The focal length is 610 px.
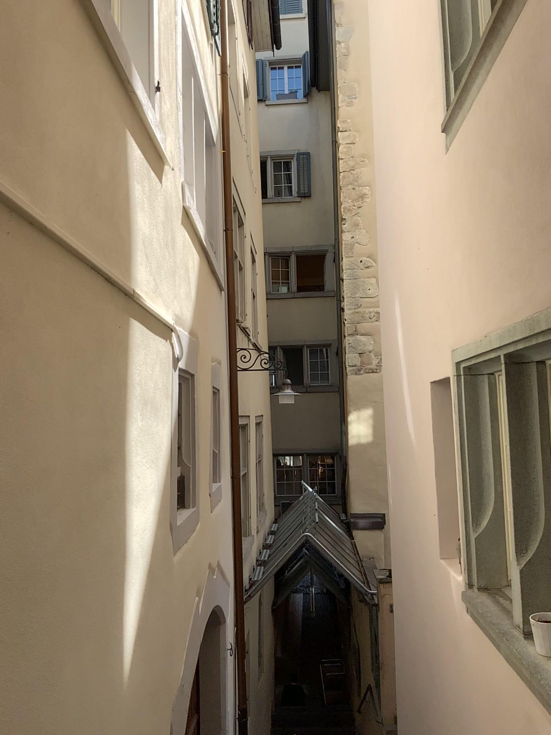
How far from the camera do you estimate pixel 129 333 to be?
2713 millimetres

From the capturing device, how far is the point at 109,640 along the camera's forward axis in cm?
230

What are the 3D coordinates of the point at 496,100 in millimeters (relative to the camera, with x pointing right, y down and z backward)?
(926, -1115, -2578)

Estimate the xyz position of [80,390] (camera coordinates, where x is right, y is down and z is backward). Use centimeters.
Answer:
(-65, 8, -204)

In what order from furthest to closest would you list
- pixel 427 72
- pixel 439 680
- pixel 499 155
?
pixel 427 72
pixel 439 680
pixel 499 155

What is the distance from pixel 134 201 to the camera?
9.33ft

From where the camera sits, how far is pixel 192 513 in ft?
13.9

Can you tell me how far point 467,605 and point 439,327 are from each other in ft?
5.37

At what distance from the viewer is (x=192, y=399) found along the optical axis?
4562 mm

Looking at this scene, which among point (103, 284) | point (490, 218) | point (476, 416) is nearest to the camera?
point (103, 284)

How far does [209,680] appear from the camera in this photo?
14.5ft

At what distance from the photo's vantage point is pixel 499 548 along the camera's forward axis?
2.87 meters

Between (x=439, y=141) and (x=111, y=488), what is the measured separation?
2.73m

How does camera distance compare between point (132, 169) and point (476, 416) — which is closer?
point (132, 169)

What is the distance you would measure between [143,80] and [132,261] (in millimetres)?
1157

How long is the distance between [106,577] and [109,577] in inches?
1.5

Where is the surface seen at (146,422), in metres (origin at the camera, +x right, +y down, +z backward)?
(-0.64, 0.28, -3.00)

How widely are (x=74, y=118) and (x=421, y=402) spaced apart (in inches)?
132

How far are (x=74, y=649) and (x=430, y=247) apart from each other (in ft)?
10.3

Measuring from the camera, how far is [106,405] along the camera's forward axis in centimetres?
231

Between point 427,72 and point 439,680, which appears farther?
point 427,72

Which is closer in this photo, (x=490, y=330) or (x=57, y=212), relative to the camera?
(x=57, y=212)

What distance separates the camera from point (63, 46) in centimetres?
195
